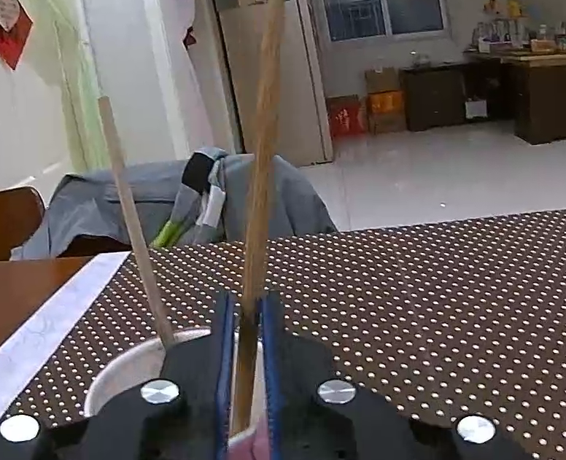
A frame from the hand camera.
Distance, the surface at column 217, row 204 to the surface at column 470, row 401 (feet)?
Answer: Roughly 1.6 ft in a straight line.
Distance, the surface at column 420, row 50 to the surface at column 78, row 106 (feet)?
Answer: Roughly 10.7 ft in a straight line.
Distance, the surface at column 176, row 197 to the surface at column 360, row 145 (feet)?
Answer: Roughly 11.3 ft in a straight line.
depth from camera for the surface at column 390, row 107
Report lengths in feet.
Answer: It's about 13.9 ft away.
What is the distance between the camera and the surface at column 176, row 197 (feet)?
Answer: Maybe 2.4 ft.
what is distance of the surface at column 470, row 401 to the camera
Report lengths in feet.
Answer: It's about 0.8 ft away.
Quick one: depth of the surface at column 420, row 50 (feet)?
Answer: Close to 13.3 ft.
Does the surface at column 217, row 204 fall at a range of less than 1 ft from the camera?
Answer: No
